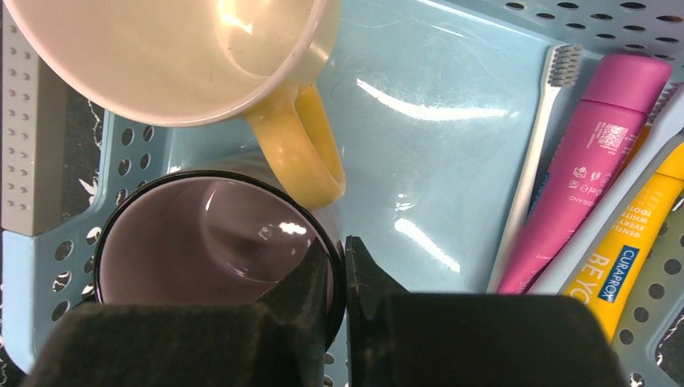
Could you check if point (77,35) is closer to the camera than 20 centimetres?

Yes

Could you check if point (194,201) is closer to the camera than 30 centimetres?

Yes

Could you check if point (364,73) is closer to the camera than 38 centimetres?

Yes

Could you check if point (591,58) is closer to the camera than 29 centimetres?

Yes

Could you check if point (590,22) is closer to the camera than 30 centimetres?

Yes

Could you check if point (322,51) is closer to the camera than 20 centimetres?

Yes

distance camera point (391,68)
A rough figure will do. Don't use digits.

Eighteen centimetres

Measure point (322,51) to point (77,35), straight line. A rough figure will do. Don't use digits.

Six centimetres

